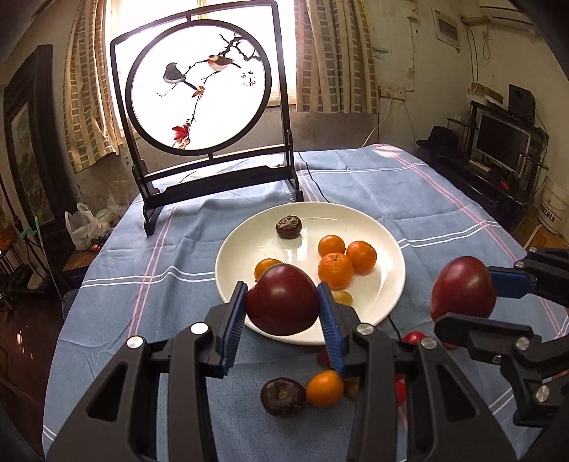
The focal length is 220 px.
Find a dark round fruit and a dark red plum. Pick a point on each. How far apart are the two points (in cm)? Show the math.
Dark round fruit: pixel (283, 396), depth: about 16.0 cm
Dark red plum: pixel (283, 300), depth: about 9.7 cm
Gap across the image: about 11.9 cm
Depth gap = 16.0 - 9.7 = 6.3 cm
Straight-line distance = sqrt(gap across the image^2 + depth gap^2) = sqrt(11.9^2 + 6.3^2) = 13.5 cm
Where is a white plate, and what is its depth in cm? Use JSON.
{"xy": [391, 291], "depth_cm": 23.5}
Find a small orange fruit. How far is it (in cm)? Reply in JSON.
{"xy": [324, 388], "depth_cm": 15.4}
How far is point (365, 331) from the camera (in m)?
0.075
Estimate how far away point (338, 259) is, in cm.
26.0
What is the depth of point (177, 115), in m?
0.355
